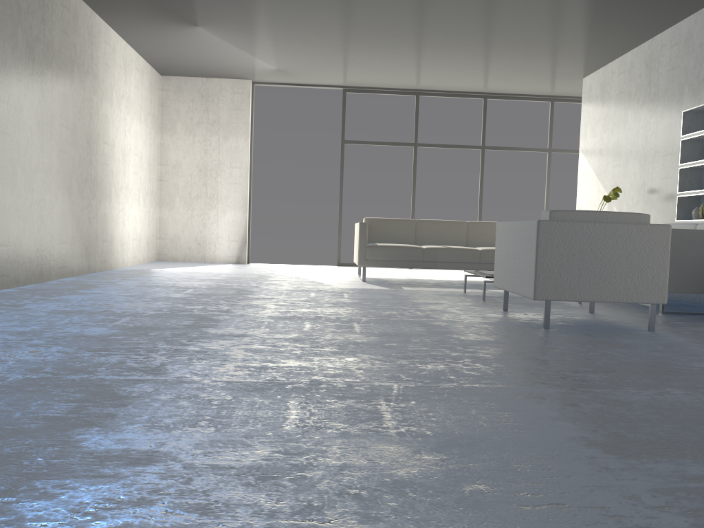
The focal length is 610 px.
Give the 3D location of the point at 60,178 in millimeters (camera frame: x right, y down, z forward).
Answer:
(-2475, -726, 5169)

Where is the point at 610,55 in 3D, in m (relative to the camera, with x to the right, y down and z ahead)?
(2.80, -2.26, 6.61)

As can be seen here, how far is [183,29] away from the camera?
6.25 m

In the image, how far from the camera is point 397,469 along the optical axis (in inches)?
50.3

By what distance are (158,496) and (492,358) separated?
5.40ft

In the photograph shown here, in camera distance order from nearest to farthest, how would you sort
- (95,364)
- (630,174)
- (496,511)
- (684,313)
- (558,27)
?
(496,511), (95,364), (684,313), (558,27), (630,174)

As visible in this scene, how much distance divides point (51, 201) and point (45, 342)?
295cm

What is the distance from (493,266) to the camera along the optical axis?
6138 mm

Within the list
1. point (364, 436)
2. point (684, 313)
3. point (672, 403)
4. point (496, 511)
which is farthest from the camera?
point (684, 313)

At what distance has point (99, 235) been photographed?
20.1 ft

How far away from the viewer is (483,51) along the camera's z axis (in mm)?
6616

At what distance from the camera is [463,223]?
264 inches

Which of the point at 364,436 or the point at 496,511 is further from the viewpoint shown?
the point at 364,436

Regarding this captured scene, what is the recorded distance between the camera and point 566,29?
5.85 metres

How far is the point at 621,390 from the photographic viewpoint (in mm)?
2027

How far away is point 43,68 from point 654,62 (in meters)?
5.52

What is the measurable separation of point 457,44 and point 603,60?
173cm

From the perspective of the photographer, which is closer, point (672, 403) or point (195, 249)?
point (672, 403)

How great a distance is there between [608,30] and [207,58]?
4434mm

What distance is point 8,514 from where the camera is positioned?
103cm

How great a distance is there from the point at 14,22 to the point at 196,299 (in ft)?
7.83

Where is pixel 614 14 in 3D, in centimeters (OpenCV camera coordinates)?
(233, -221, 542)
